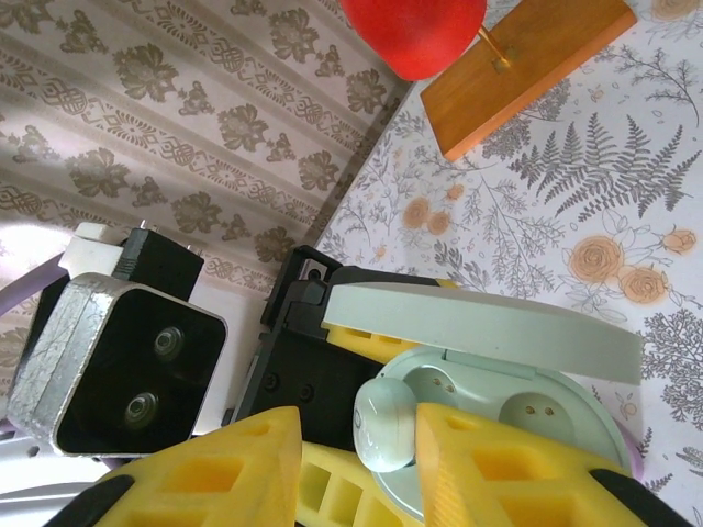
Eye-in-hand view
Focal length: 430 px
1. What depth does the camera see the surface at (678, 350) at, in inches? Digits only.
11.4
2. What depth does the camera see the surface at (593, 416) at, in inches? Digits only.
3.2
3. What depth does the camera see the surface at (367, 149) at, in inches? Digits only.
27.9
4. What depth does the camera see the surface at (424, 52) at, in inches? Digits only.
11.7
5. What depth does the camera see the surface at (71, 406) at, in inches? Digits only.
3.7
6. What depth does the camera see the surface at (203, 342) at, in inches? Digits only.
4.9
